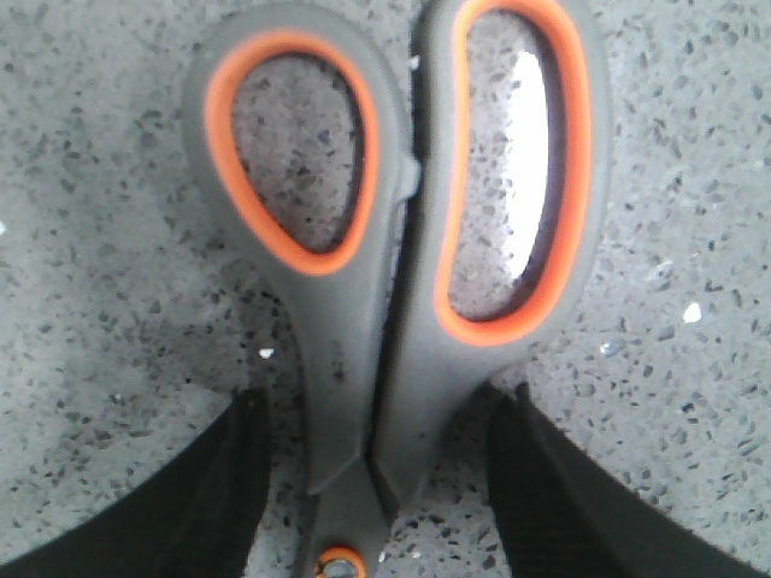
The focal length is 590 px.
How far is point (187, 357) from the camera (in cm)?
12.3
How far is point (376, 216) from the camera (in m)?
0.109
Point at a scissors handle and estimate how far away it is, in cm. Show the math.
Position in the image: (446, 354)
Edges: (406, 243), (590, 264)
Span in pixels = sqrt((590 - 406)^2 + (264 - 243)^2) = 185 px
Real span: about 3.5 cm
Distance from the camera = focal length * real span / span in pixels = 590 * 3.5 / 185 = 11.2 cm
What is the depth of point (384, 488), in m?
0.119
